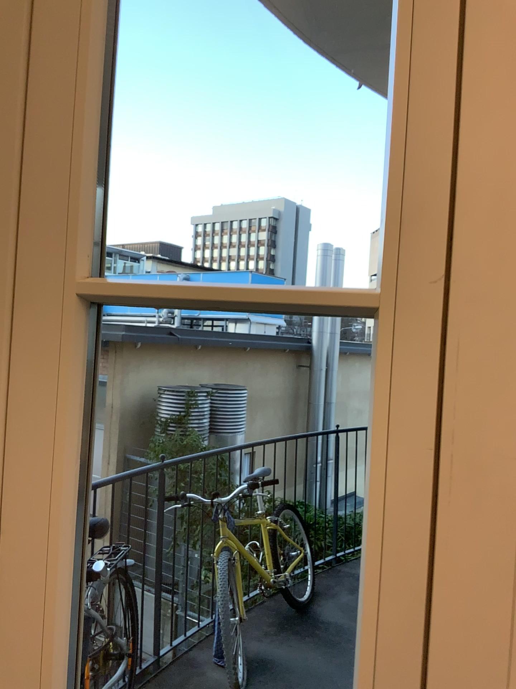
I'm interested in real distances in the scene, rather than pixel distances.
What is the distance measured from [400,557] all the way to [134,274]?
3.71 feet

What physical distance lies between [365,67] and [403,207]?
369cm

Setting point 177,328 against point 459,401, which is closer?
point 459,401

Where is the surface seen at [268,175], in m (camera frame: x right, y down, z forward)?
(0.06, -0.76, 2.70)

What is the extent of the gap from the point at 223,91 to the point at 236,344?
0.97m

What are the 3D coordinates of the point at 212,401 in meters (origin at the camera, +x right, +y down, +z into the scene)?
(-0.17, 0.24, 2.14)

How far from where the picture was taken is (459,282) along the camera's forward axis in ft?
1.96

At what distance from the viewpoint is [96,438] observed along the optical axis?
3.53 feet

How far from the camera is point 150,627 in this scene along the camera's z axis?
5.55 ft

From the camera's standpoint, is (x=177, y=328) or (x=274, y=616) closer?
(x=177, y=328)

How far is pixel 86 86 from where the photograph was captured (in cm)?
71

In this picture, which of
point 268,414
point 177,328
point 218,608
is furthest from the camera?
point 268,414

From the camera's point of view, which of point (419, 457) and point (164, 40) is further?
point (164, 40)

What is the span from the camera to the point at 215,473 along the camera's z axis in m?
2.23

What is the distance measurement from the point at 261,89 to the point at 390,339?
2.17 m

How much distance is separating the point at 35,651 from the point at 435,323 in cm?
62

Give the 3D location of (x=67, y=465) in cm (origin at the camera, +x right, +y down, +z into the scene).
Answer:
(-23, 16, 71)

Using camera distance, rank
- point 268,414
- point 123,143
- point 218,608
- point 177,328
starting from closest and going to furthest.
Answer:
point 123,143 → point 177,328 → point 218,608 → point 268,414

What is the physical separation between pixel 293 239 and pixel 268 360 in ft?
2.65

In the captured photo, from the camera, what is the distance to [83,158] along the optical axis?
0.71m

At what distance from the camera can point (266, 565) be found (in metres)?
2.95

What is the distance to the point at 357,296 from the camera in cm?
63

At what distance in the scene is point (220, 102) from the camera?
2.04 meters
